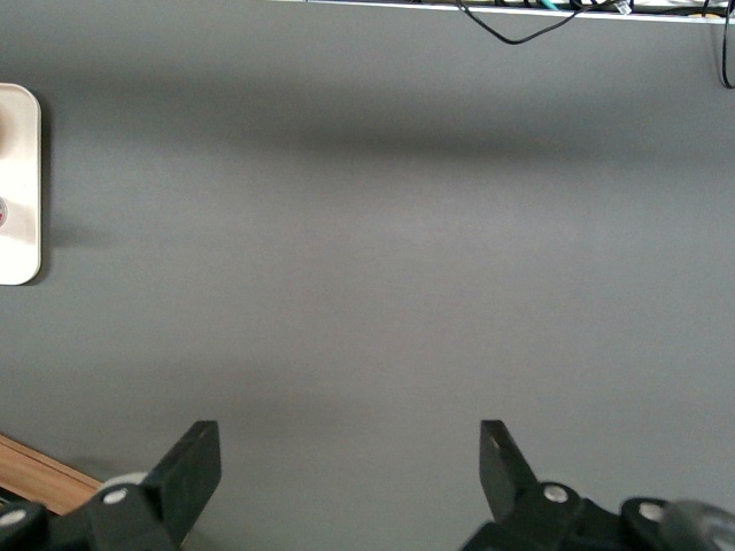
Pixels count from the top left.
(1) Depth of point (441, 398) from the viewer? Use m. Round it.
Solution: roughly 0.64 meters
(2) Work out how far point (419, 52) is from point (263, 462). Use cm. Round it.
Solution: roughly 59 centimeters
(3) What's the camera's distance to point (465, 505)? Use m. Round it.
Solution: roughly 0.66 meters
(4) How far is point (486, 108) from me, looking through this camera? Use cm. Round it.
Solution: roughly 60 centimeters
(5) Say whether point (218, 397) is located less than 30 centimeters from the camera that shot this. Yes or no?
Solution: no
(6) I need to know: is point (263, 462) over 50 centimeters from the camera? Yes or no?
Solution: yes
